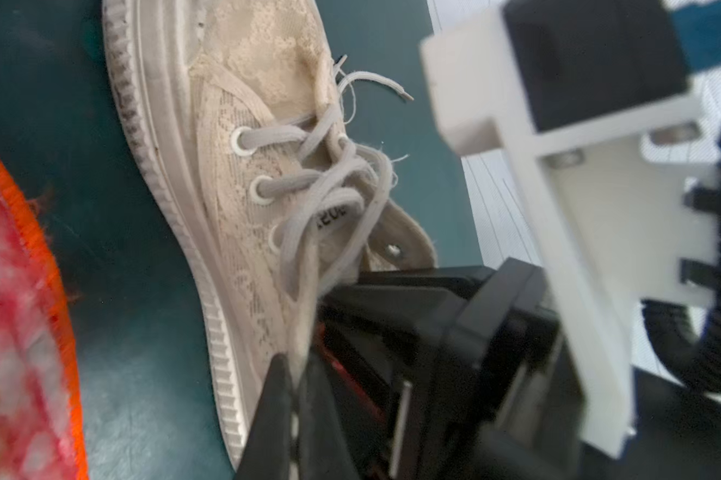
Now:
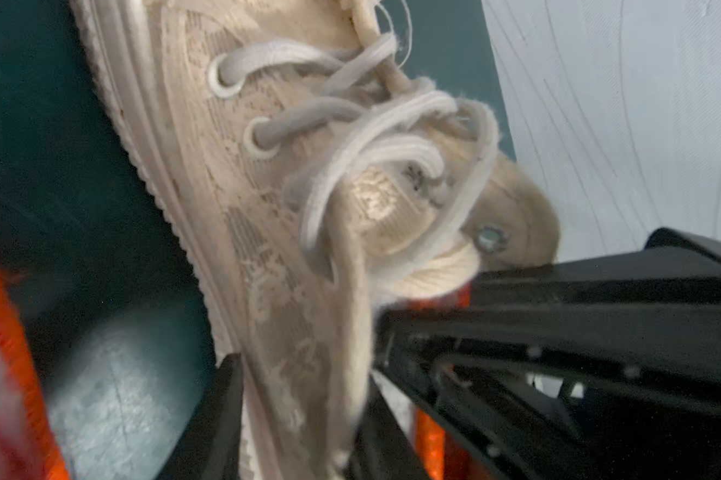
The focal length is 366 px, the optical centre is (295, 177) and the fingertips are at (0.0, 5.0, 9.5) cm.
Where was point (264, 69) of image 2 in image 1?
[272, 144]
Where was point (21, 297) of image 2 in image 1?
[76, 313]
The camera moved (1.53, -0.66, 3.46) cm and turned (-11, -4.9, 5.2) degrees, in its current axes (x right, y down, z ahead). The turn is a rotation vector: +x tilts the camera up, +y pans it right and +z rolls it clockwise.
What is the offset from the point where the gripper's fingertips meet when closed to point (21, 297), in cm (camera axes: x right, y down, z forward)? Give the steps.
In image 1: (76, 313)
Lens distortion: small
With the camera's turn undone = (76, 313) rotated by (11, 4.9, -5.2) degrees = (135, 249)
Parallax in x = 135 - 21 = 114 px
Pixels from centre = 135 - 295 = -160 px
Depth = (focal length * move right - pixels from centre * move ahead) / parallax = (366 * 1.53 - (-160) * 3.46) / 114 = (559.98 - (-553.6)) / 114 = 1113.58 / 114 = 9.8 cm
Right of the camera: about -7.3 cm
Down from the camera: about 3.0 cm
Offset = (right, down, depth) - fingertips = (-7.3, 3.0, 9.8) - (0.0, 5.0, 9.5) = (-7.3, -2.0, 0.3) cm
Would the fingertips close on that exact spot? no
